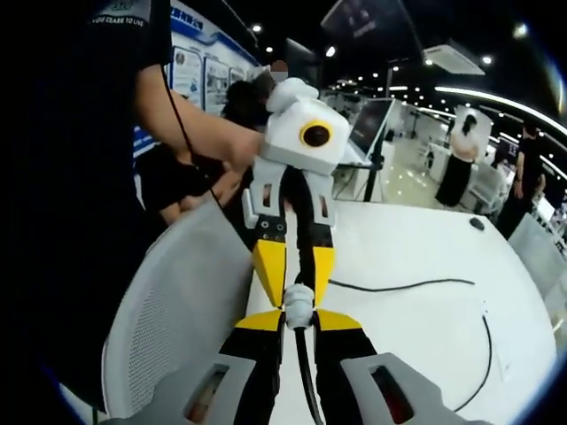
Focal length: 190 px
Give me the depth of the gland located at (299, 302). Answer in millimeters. 115
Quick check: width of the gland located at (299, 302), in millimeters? 20
